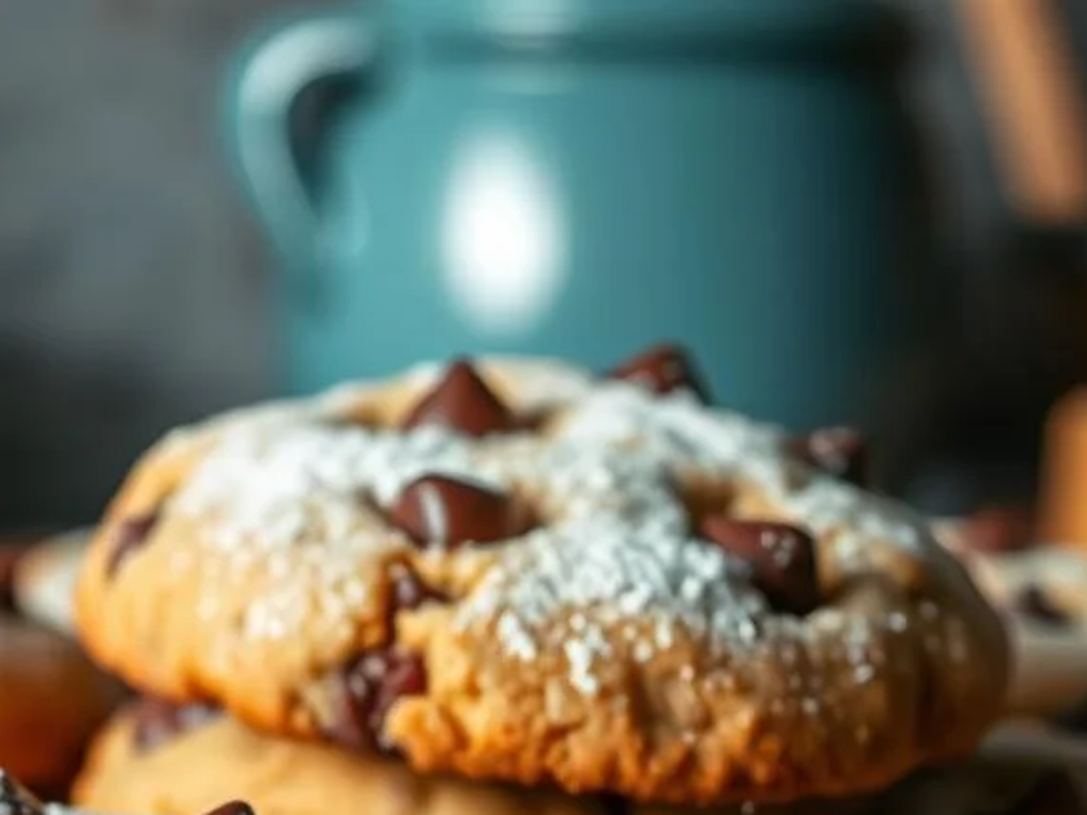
<question>Along the viewing direction, how far away is the stack of cookies @ (x=528, y=638)? Measure in cm. Answer in JSON.</question>
<answer>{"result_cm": 32.4}</answer>
